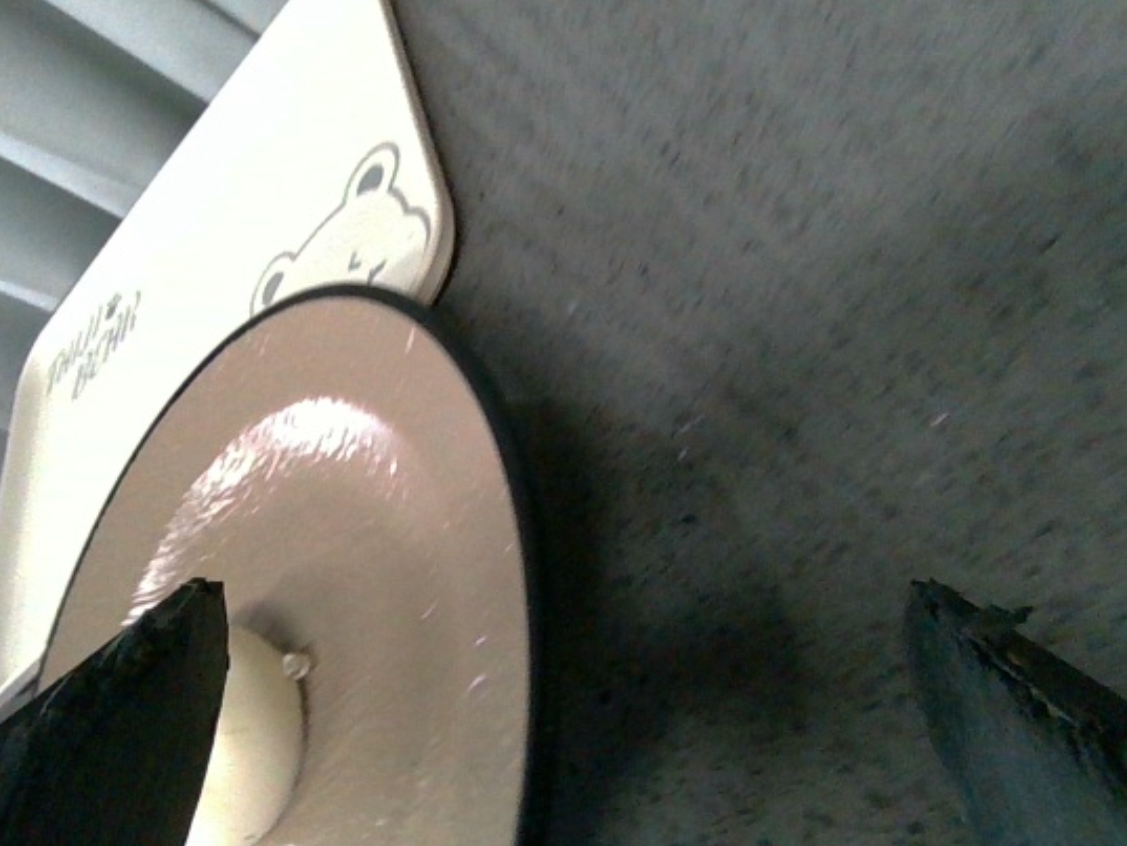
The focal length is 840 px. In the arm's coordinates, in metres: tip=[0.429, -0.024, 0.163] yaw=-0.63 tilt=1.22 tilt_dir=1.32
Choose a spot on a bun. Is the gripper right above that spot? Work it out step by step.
Bun: at (250, 763)
Where the gripper would land: (816, 702)
Gap right in the picture: about -0.122 m
Gap up in the picture: about -0.002 m
Picture right, in the arm's axes = (cos(yaw), sin(yaw)) = (cos(-0.63), sin(-0.63)) = (0.808, -0.589)
Picture up, in the arm's axes = (-sin(yaw), cos(yaw)) = (0.589, 0.808)
Move = gap right * picture right + gap up * picture up = -0.122 * (0.808, -0.589) + (-0.002) * (0.589, 0.808) = (-0.100, 0.070) m
Goal = tip + move = (0.429, -0.024) + (-0.100, 0.070) = (0.329, 0.046) m
Distance to move = sqrt((-0.100)^2 + 0.070^2) = 0.122 m
Lined up (within 0.02 m)? 0.122 >= 0.02, so no
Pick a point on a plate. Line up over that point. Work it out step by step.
Plate: at (370, 536)
Where the gripper would land: (816, 702)
Gap right in the picture: about -0.098 m
Gap up in the picture: about 0.051 m
Picture right, in the arm's axes = (cos(yaw), sin(yaw)) = (cos(-0.63), sin(-0.63)) = (0.808, -0.589)
Picture up, in the arm's axes = (-sin(yaw), cos(yaw)) = (0.589, 0.808)
Move = gap right * picture right + gap up * picture up = -0.098 * (0.808, -0.589) + 0.051 * (0.589, 0.808) = (-0.049, 0.099) m
Goal = tip + move = (0.429, -0.024) + (-0.049, 0.099) = (0.380, 0.075) m
Distance to move = sqrt((-0.049)^2 + 0.099^2) = 0.110 m
Lined up before the move (within 0.02 m)? 0.110 >= 0.02, so no
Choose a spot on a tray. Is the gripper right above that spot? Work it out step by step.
Tray: at (225, 303)
Where the gripper would land: (816, 702)
Gap right in the picture: about -0.233 m
Gap up in the picture: about 0.208 m
Picture right, in the arm's axes = (cos(yaw), sin(yaw)) = (cos(-0.63), sin(-0.63)) = (0.808, -0.589)
Picture up, in the arm's axes = (-sin(yaw), cos(yaw)) = (0.589, 0.808)
Move = gap right * picture right + gap up * picture up = -0.233 * (0.808, -0.589) + 0.208 * (0.589, 0.808) = (-0.066, 0.305) m
Goal = tip + move = (0.429, -0.024) + (-0.066, 0.305) = (0.363, 0.281) m
Distance to move = sqrt((-0.066)^2 + 0.305^2) = 0.312 m
Lined up (within 0.02 m)? 0.312 >= 0.02, so no
